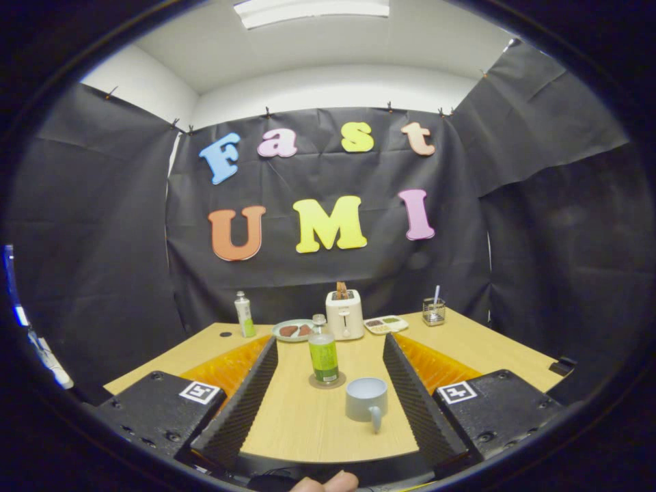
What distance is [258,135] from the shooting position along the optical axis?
1137mm

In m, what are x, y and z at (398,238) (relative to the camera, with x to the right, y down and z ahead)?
(0.348, -0.046, 1.059)

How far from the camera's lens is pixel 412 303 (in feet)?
3.361

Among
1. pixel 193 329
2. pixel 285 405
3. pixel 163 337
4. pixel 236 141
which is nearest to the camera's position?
pixel 285 405

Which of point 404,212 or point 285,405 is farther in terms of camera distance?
point 404,212

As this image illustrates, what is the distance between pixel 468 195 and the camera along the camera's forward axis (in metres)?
1.062

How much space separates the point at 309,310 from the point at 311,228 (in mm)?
457

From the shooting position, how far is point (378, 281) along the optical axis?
1035 millimetres

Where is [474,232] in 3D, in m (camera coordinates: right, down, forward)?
(0.822, -0.091, 1.039)

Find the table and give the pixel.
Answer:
(301,424)

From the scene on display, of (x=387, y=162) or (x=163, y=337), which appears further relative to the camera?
(x=387, y=162)

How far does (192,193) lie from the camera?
1.065 metres

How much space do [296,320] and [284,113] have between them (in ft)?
4.518

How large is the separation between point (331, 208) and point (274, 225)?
0.303 m

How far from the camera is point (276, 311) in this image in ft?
3.283

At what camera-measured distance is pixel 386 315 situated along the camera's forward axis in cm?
101.8

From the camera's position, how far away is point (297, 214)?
1092 millimetres

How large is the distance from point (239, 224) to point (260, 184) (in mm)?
270
